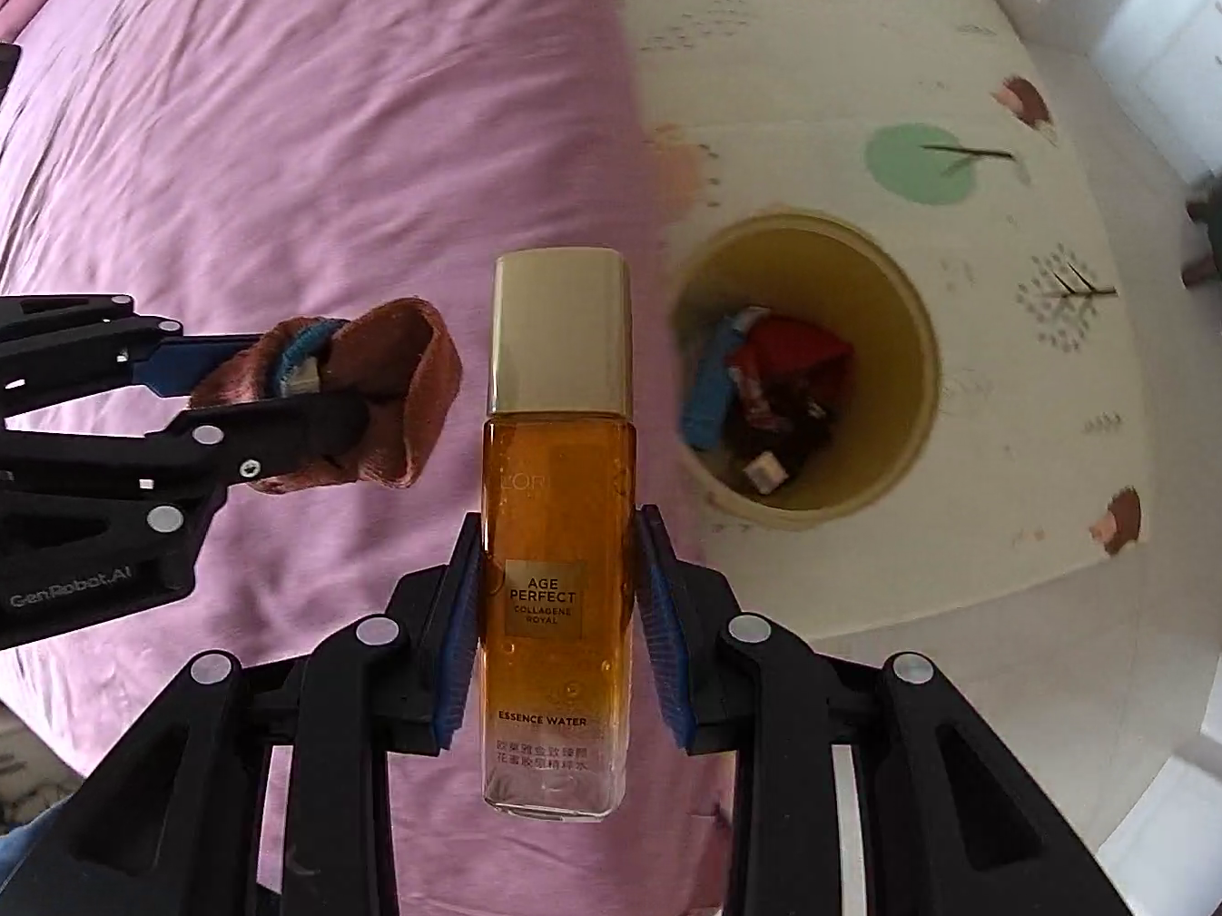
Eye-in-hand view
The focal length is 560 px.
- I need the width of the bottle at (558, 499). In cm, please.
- 2.8 cm.
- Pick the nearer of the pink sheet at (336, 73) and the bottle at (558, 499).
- The bottle.
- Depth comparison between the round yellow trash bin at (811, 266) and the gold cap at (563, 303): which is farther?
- The round yellow trash bin.
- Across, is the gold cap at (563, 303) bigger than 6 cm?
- No.
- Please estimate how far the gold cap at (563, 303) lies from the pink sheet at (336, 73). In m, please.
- 0.316 m.
